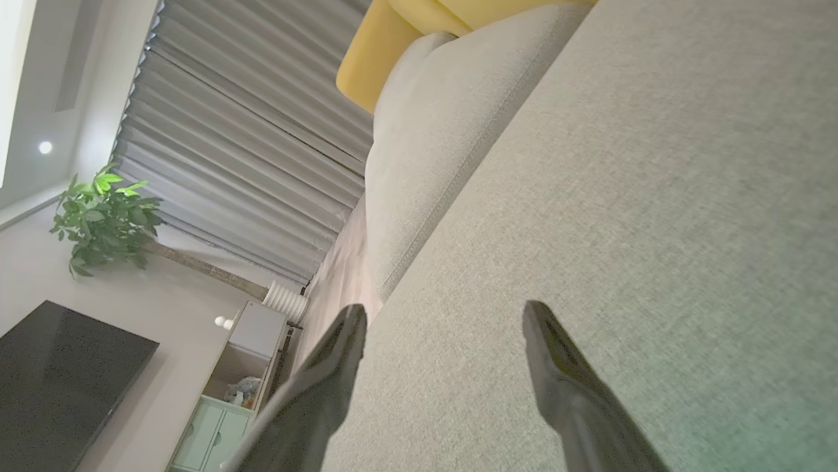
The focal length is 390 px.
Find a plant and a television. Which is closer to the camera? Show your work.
Plant: pixel (102, 221), depth ≈ 268.4 cm
Television: pixel (31, 410), depth ≈ 185.8 cm
Depths: 185.8 < 268.4
Closer to the camera: television
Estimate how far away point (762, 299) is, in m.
0.123
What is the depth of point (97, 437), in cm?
197.9
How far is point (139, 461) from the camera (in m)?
2.082
